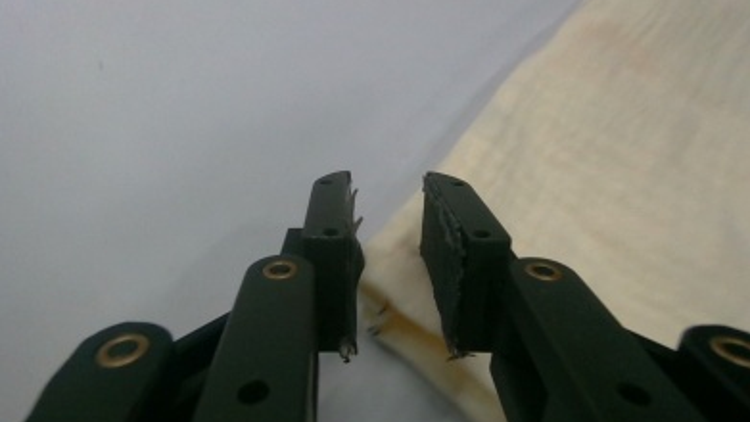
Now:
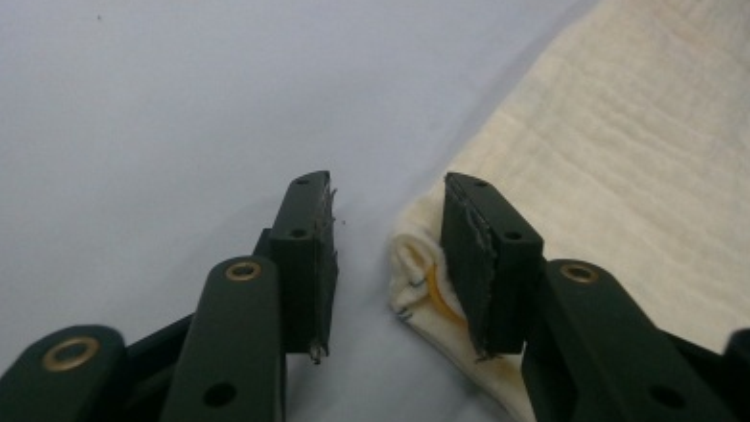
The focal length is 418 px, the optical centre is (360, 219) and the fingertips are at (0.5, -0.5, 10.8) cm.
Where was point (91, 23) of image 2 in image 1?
[93, 71]
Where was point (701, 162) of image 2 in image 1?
[644, 183]
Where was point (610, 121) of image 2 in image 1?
[564, 145]
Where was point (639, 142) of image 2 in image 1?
[590, 166]
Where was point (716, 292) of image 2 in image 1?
[655, 303]
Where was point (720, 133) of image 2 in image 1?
[663, 156]
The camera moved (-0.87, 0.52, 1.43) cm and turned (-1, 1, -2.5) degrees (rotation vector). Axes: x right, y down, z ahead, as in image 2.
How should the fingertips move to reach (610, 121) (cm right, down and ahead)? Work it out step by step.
Match in image 1: (564, 145)
Lens distortion: small
With the camera's turn undone = (564, 145) rotated by (1, -1, 2.5) degrees = (559, 147)
Disparity in x = 559 - 610 = -51 px
Pixels from centre = 559 - 360 = 199 px
Depth = (focal length * move right - pixels from centre * move ahead) / disparity = (418 * (-0.87) - 199 * 1.43) / (-51) = (-363.66 - 284.57) / (-51) = -648.23 / (-51) = 12.7 cm
Right of the camera = (x - centre x) * depth / focal length = (610 - 360) * 12.7 / 418 = 7.6 cm
Down from the camera = (y - centre y) * depth / focal length = (121 - 219) * 12.7 / 418 = -3.0 cm
Offset = (right, down, depth) - fingertips = (7.6, -3.0, 12.7) - (0.5, -0.5, 10.8) = (7.1, -2.5, 1.9) cm
Would closing now pinch that exact spot? no
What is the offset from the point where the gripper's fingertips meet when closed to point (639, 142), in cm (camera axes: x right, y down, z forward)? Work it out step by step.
Match in image 1: (590, 166)
Lens distortion: small
With the camera's turn undone = (590, 166) rotated by (1, -1, 2.5) degrees = (583, 169)
Disparity in x = 583 - 639 = -56 px
Pixels from centre = 583 - 360 = 223 px
Depth = (focal length * move right - pixels from centre * move ahead) / disparity = (418 * (-0.87) - 223 * 1.43) / (-56) = (-363.66 - 318.89) / (-56) = -682.55 / (-56) = 12.2 cm
Right of the camera = (x - centre x) * depth / focal length = (639 - 360) * 12.2 / 418 = 8.1 cm
Down from the camera = (y - centre y) * depth / focal length = (142 - 219) * 12.2 / 418 = -2.2 cm
Offset = (right, down, depth) - fingertips = (8.1, -2.2, 12.2) - (0.5, -0.5, 10.8) = (7.6, -1.7, 1.4) cm
Would closing now pinch that exact spot? no
